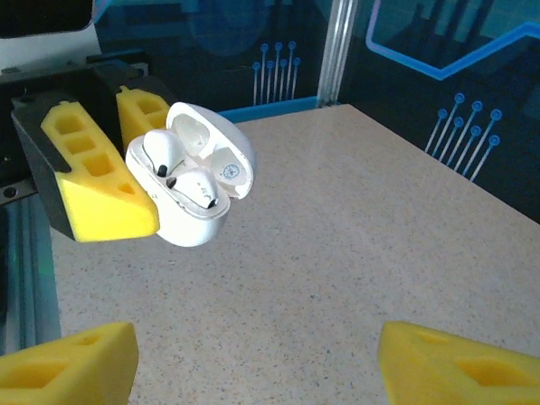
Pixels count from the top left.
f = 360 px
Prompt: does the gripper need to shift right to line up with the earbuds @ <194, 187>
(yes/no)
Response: no

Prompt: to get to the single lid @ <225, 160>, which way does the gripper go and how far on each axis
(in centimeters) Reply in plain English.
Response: Go 1.2cm left, 2.9cm up and 6.1cm forward.

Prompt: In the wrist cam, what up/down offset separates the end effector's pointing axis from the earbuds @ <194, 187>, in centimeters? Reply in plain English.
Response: Target offset 2.3cm up.

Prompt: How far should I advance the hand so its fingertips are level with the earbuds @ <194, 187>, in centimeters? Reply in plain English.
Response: Approx. 4.9cm.

